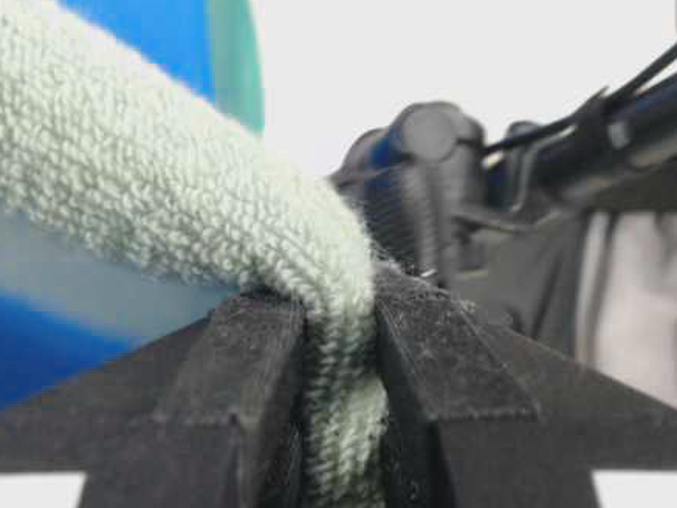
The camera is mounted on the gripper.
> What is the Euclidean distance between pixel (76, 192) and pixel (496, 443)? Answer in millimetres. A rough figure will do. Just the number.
60
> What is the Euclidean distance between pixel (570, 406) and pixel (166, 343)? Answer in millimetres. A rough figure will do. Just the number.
49
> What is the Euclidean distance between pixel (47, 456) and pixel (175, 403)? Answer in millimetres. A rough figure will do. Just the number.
14
